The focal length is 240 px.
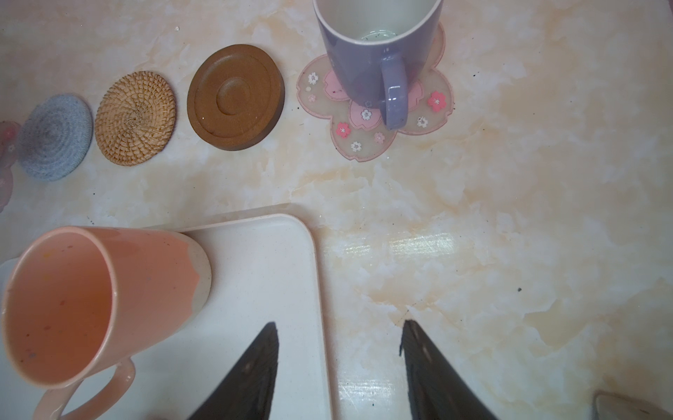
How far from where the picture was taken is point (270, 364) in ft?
0.29

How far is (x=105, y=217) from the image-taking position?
26.7cm

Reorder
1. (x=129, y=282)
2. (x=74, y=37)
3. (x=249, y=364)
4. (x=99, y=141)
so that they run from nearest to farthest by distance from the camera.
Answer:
(x=249, y=364), (x=129, y=282), (x=99, y=141), (x=74, y=37)

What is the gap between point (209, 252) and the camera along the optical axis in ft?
0.78

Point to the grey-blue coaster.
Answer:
(55,136)

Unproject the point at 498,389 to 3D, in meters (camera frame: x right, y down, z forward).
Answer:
(0.125, 0.135, 0.183)

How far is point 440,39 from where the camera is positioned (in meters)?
0.23

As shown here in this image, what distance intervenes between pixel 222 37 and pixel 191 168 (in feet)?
0.49

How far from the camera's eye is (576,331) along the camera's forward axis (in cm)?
18.0

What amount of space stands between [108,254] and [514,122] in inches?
12.58

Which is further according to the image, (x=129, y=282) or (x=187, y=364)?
(x=187, y=364)

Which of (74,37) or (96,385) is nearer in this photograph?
(96,385)

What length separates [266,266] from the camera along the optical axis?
0.739 feet

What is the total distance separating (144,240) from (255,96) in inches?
6.33

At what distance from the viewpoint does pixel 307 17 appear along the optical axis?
26.4 centimetres

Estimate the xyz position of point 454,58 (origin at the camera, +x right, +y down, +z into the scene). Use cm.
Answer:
(11.3, -13.0, 22.6)

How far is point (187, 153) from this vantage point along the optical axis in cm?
26.2

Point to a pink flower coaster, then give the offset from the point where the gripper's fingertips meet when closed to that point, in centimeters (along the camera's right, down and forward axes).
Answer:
(437, 99), offset (9.3, -14.2, 12.7)

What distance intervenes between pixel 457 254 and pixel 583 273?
0.302 ft
